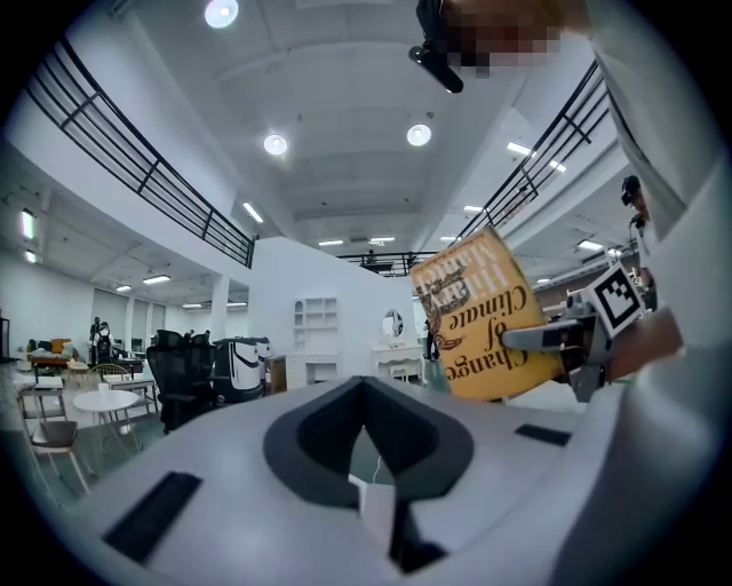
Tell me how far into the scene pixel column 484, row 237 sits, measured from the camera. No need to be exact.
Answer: ~0.2 metres.
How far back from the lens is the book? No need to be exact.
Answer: ~0.2 metres.
